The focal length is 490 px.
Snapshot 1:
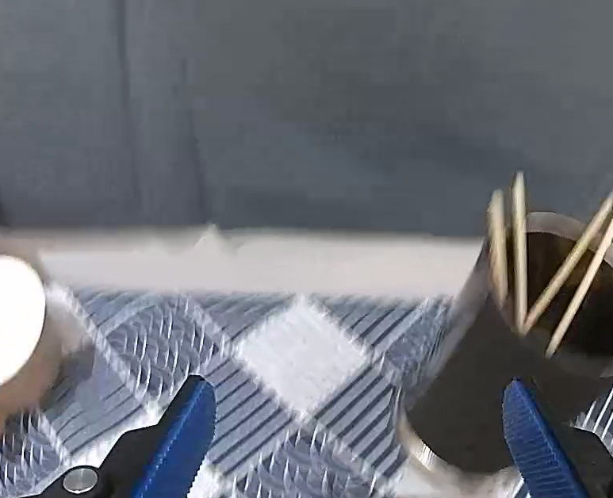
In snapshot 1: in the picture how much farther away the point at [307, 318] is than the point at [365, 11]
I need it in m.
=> 0.100 m
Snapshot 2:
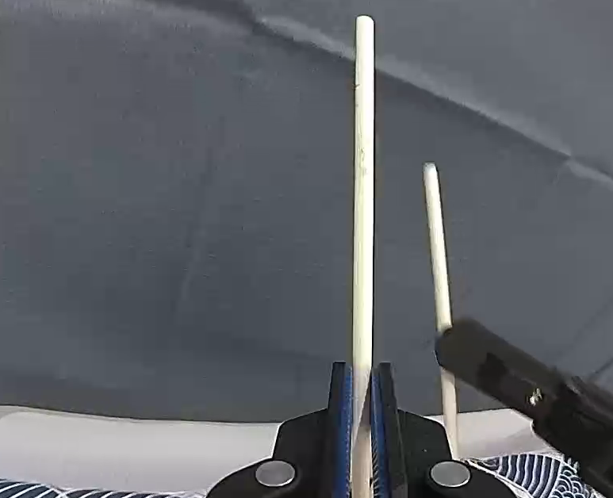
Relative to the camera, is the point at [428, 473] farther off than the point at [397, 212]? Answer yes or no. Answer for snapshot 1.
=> No
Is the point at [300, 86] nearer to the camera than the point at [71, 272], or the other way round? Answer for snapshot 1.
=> The point at [300, 86]
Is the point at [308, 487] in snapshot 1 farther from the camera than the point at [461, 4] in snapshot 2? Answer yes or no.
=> Yes
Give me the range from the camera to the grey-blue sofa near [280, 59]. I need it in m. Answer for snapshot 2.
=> 0.196 m
